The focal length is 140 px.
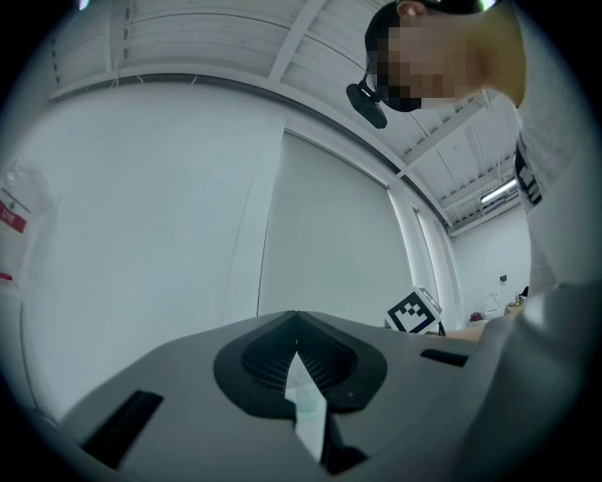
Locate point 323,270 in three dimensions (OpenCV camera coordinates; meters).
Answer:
(0.127, 0.164, 0.743)

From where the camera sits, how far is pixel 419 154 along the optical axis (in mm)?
1335

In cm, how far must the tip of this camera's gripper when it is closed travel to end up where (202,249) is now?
41.0

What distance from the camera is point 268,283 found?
59.1cm

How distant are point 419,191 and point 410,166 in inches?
31.47

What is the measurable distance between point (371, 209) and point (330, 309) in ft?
3.268

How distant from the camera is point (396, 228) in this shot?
4.501 feet

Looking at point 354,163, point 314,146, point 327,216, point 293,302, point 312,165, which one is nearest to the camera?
point 293,302

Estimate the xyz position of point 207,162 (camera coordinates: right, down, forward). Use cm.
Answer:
(-39.0, -33.1, 49.7)

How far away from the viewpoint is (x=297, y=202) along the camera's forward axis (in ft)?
2.772

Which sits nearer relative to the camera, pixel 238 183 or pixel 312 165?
pixel 238 183

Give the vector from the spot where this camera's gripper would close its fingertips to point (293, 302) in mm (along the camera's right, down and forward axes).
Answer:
(-36, 228, 495)

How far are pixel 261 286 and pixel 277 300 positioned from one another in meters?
0.092

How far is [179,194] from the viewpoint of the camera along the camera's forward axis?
0.401 m

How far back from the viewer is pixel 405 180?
1.803m

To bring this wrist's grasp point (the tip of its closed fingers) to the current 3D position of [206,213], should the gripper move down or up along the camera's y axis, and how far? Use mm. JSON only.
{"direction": "up", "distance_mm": 145}

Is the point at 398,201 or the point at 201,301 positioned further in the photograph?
the point at 398,201

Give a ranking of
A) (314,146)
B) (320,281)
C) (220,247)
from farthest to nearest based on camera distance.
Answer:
1. (314,146)
2. (320,281)
3. (220,247)

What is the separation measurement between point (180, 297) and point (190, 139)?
2.283 feet

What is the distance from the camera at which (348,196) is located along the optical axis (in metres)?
1.133

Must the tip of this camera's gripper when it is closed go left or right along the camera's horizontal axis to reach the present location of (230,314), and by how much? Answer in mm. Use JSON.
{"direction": "left", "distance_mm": 204}

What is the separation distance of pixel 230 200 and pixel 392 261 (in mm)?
1277

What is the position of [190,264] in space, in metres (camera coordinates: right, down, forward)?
(-0.320, 0.071, 0.355)

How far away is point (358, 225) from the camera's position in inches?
41.04

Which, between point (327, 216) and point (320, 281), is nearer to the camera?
point (320, 281)

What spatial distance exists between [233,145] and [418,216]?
2.804m

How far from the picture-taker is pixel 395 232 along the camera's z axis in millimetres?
1325
